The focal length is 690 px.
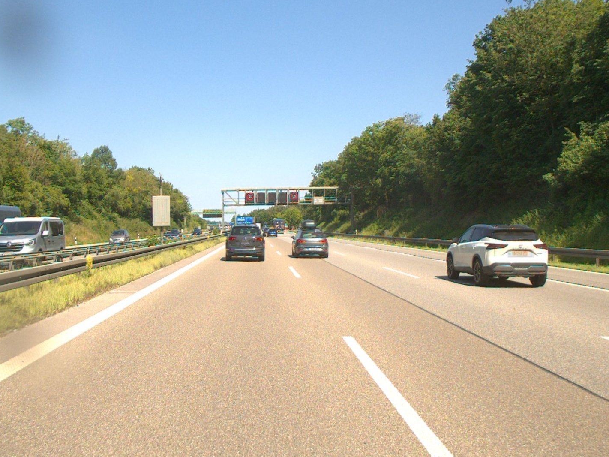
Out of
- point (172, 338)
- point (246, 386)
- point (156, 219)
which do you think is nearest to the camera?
point (246, 386)

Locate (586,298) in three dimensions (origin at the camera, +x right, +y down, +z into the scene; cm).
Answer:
(625, 148, 1572)

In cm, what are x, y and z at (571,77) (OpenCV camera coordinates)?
(1731, -936, 4593)

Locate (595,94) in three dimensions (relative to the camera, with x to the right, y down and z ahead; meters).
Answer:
(19.57, -8.63, 47.56)

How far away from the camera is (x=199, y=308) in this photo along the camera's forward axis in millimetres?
13260

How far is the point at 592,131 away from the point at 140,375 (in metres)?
42.6

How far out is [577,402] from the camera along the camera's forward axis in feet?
20.4

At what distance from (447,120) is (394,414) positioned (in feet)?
223

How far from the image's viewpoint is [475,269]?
19455 mm

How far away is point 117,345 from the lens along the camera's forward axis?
8966 mm

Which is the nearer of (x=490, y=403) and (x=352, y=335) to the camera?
(x=490, y=403)

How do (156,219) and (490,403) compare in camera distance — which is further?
(156,219)

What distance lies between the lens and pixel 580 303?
14614mm

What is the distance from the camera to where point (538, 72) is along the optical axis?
48587 mm

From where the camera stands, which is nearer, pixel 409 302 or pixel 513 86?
pixel 409 302

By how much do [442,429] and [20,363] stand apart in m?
4.75

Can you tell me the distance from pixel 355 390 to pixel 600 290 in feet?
42.7

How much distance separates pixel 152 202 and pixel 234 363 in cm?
3279

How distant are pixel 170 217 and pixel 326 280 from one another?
833 inches

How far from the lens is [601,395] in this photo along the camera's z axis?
6519 mm

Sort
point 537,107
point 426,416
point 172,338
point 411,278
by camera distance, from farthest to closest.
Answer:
point 537,107, point 411,278, point 172,338, point 426,416

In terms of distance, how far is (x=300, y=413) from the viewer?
226 inches

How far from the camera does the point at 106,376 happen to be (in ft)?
23.4
